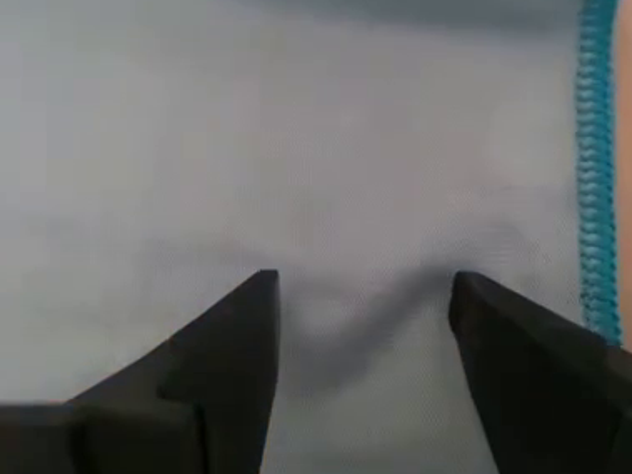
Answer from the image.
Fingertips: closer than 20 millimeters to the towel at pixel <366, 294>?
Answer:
yes
